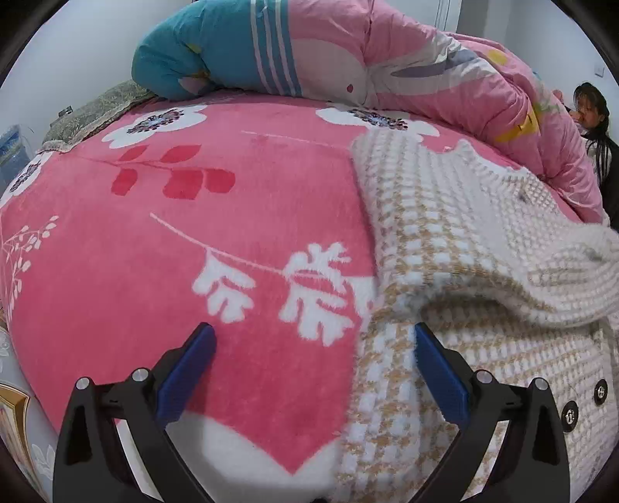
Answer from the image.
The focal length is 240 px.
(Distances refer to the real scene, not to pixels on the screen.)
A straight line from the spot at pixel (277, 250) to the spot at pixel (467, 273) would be 115 mm long.
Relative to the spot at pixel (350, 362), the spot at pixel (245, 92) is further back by 349 mm.
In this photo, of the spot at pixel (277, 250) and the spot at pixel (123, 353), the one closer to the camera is the spot at pixel (123, 353).
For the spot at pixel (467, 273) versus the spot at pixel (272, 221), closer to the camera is the spot at pixel (467, 273).
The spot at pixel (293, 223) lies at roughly 171 mm from the camera.
